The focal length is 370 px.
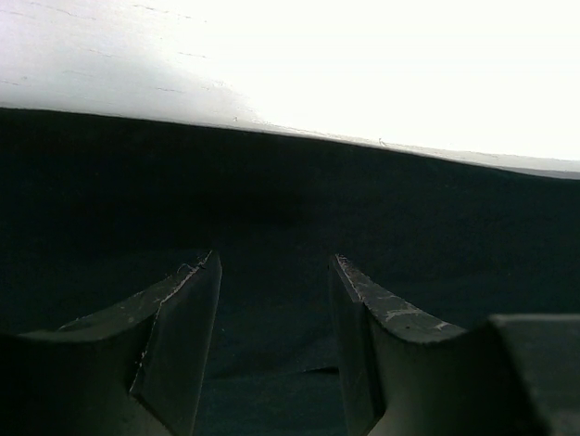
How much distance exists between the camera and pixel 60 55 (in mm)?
115

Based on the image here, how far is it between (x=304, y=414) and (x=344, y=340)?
0.157 m

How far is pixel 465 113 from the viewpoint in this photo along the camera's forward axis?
0.523ft

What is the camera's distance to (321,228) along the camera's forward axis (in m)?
0.169

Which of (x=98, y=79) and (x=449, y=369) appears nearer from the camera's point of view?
(x=449, y=369)

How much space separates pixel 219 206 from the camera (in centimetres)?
15.3

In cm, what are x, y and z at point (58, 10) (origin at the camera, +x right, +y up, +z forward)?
(-7.1, 6.3, 11.0)

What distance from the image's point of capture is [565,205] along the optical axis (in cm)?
19.7

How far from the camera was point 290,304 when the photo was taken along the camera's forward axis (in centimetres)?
18.6

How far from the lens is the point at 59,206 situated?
0.138 metres

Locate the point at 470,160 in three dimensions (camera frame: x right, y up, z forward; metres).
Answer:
(0.086, 0.027, 0.173)

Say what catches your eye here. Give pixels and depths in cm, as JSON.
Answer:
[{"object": "black t-shirt", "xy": [293, 181], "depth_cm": 15.5}]

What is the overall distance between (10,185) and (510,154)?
0.705 feet

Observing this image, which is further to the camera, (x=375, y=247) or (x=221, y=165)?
(x=375, y=247)

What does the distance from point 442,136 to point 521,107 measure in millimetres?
39

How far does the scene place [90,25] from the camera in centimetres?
11.3

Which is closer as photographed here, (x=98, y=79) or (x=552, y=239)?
(x=98, y=79)

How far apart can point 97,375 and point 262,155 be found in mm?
105
